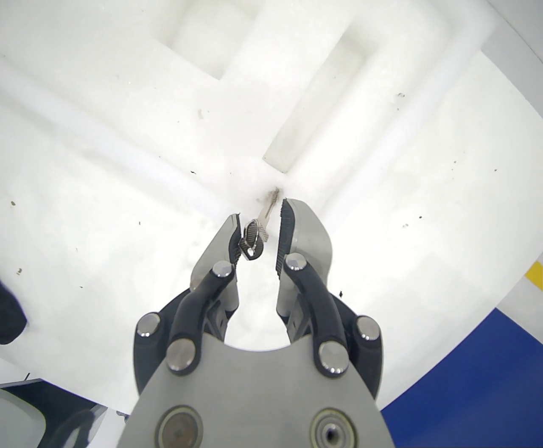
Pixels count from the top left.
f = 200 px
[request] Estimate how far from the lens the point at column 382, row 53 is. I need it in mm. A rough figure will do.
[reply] 121
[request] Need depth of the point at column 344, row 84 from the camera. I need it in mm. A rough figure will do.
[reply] 129
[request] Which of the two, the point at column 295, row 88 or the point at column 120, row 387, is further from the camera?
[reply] point at column 120, row 387
